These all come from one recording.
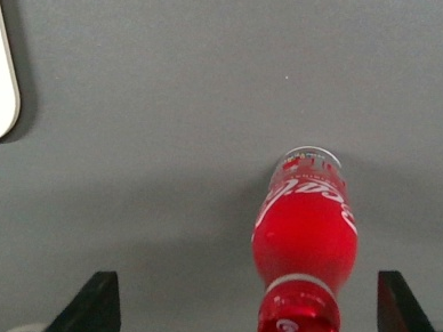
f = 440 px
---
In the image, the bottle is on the right.
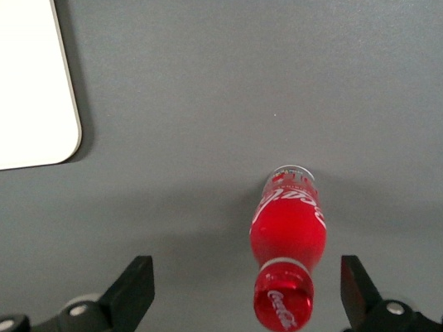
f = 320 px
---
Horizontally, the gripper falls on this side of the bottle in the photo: left
